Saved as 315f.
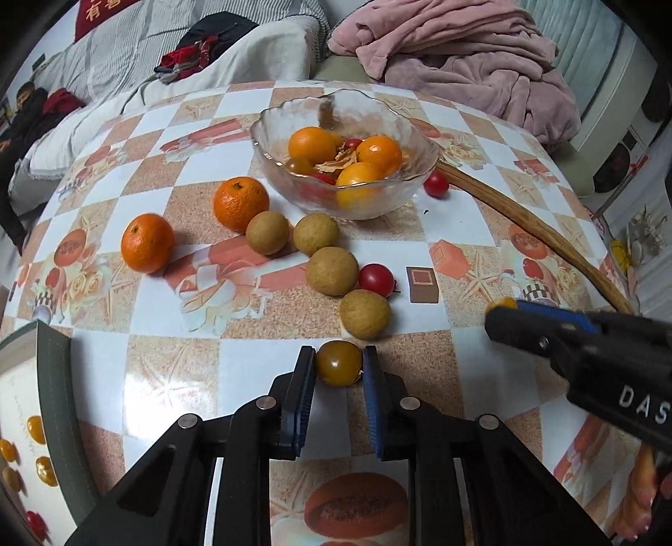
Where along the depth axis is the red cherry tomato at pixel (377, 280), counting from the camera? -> Somewhere near 13.5 centimeters.
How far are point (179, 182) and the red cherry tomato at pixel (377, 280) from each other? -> 18.2 centimeters or so.
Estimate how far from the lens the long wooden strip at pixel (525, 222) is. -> Roughly 18.9 centimeters from the viewpoint.
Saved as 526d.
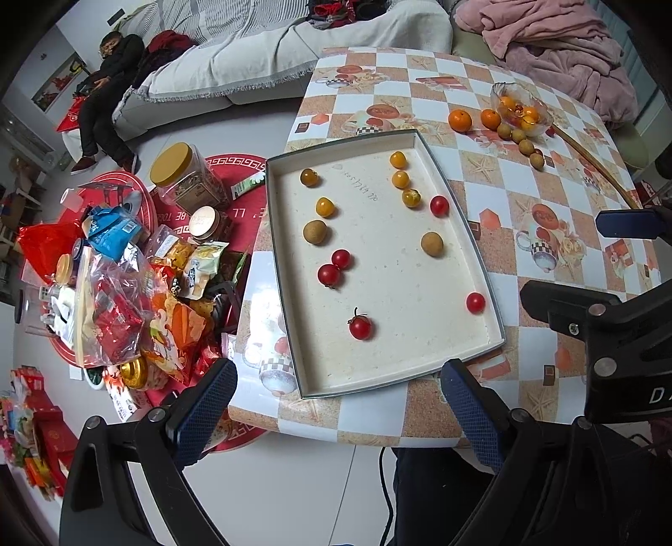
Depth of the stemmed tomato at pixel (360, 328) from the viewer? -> Estimated at 24.6 centimeters.
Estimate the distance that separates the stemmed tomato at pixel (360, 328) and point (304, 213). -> Best guess: 15.6 centimeters.
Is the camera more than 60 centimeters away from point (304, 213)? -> No.
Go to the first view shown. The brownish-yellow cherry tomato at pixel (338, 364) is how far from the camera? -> About 10.9 centimeters.
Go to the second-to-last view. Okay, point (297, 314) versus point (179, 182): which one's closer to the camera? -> Point (297, 314).
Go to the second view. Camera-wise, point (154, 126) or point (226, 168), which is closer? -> The closer one is point (226, 168).
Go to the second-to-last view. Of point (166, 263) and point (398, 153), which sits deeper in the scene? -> Probably point (398, 153).
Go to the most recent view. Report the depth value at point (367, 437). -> I'd say 23.4 centimeters.
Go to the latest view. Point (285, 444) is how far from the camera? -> 76.6 centimeters, roughly.
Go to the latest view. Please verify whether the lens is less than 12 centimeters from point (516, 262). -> No.
